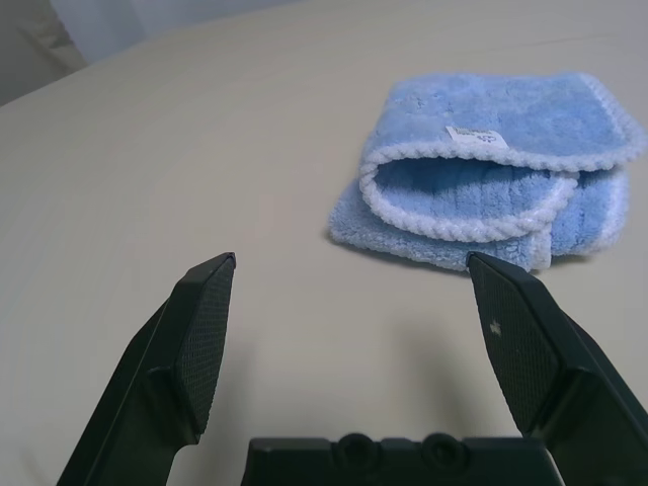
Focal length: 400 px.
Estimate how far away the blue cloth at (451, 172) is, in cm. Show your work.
Actual size ≈ 11.8 cm
Edge pixels: (358, 172), (624, 172)
Size in the image = 624 - 358 = 266 px
Depth = focal length * actual size / size in the image = 400 * 11.8 / 266 = 17.7 cm
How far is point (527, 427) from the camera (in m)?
0.090
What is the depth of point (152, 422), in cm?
7.7
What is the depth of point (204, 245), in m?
0.269
